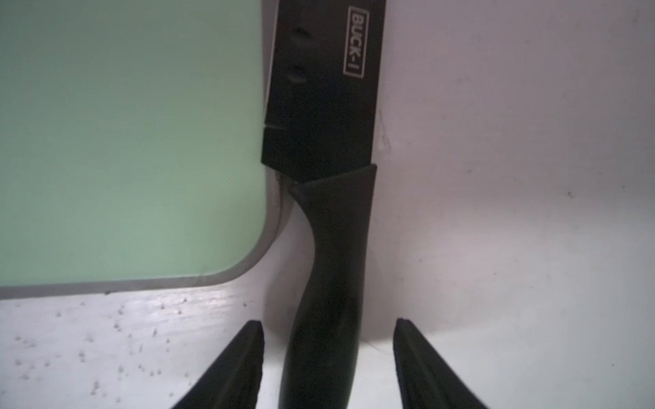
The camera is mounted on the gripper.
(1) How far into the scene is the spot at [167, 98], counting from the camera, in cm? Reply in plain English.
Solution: About 8.3 cm from the camera.
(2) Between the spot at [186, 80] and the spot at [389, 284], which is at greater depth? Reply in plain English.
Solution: The spot at [389, 284], I'd say.
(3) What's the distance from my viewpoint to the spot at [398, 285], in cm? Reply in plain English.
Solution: That's 11.2 cm.
